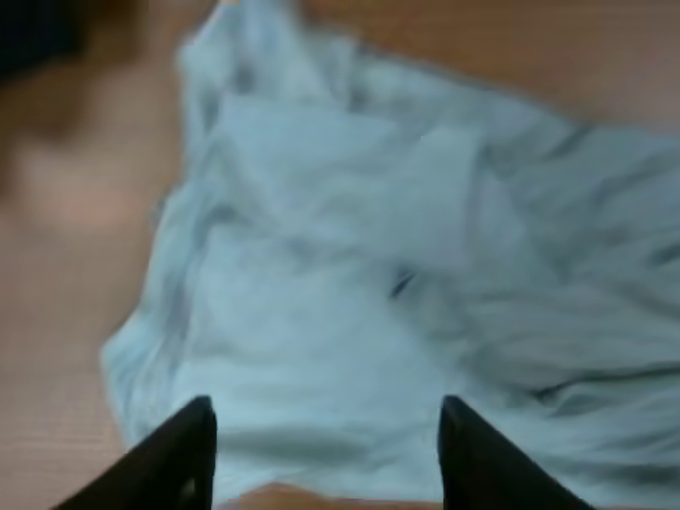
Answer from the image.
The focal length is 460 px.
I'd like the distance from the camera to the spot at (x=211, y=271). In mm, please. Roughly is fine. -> The camera is 254 millimetres from the spot at (x=211, y=271).
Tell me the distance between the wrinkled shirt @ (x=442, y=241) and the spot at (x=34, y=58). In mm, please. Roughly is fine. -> They're about 227 millimetres apart.
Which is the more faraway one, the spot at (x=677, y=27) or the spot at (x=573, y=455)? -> The spot at (x=573, y=455) is deeper.
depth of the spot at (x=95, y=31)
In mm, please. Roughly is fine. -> Its depth is about 217 millimetres.
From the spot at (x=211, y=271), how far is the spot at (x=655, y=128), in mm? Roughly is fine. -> Around 257 millimetres, point to point.
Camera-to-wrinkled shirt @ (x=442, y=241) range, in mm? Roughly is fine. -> It's 262 millimetres away.
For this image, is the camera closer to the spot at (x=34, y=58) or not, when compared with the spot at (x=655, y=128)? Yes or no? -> yes
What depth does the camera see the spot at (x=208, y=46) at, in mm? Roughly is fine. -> The depth is 223 millimetres.
